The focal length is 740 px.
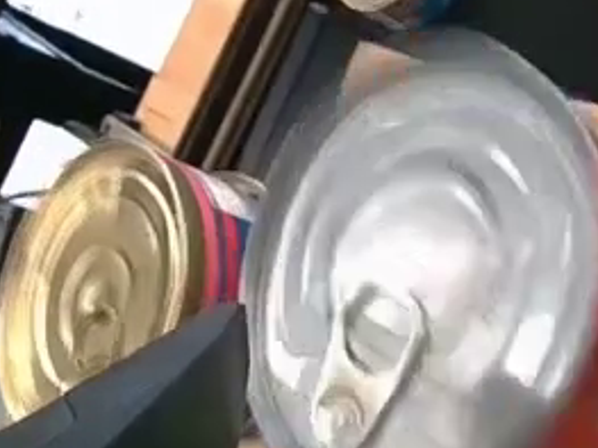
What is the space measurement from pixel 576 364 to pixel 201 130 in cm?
56.7

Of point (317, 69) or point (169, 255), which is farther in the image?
point (317, 69)

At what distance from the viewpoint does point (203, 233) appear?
198 millimetres

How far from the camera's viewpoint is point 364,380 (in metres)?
0.131

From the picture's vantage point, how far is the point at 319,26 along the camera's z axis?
0.581 m

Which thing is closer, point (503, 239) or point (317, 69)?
point (503, 239)

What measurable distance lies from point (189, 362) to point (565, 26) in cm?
41.3

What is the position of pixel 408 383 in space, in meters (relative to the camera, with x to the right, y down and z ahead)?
(0.019, 0.027, 0.127)

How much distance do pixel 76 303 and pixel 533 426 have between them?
5.83 inches

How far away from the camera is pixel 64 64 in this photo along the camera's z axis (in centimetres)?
87.3

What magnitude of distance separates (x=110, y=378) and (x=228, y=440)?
0.022 meters

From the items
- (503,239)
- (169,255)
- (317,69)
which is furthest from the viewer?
(317,69)

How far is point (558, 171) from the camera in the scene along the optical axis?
0.398 ft

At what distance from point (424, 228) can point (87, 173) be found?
133mm

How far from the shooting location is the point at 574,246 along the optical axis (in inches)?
4.56

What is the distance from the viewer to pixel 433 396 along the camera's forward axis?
125 millimetres

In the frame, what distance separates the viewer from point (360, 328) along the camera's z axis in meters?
0.136

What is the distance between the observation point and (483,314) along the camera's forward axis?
12.3 centimetres

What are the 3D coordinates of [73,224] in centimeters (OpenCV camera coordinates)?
(-6.7, 0.0, 23.4)

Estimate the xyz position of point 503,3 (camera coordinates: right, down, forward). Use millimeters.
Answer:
(134, -144, 467)

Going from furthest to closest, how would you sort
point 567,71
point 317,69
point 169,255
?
point 317,69
point 567,71
point 169,255

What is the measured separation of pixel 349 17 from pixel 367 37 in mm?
30

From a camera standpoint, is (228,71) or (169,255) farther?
(228,71)
